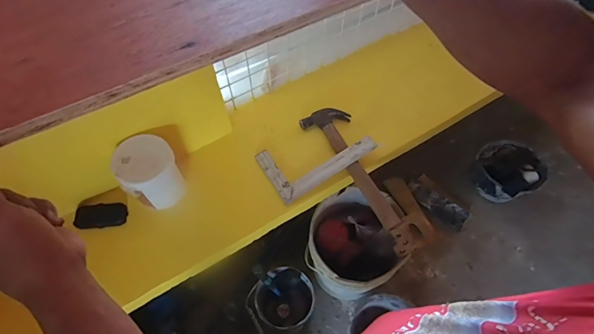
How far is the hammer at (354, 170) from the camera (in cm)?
84.6
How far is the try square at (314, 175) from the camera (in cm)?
85.8
